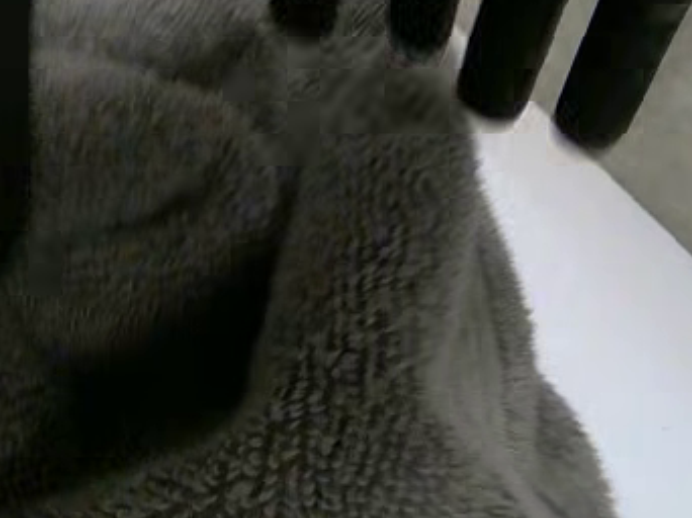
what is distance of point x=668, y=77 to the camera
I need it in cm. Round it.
Roughly 53 centimetres.
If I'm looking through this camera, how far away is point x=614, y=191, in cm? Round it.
The camera is 54 centimetres from point x=614, y=191.
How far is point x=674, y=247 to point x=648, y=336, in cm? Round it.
Roughly 13 centimetres.
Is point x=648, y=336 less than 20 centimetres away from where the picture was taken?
nope
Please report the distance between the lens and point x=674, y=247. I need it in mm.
Somewhere near 520 millimetres.
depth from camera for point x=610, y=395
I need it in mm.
That's 355 millimetres.
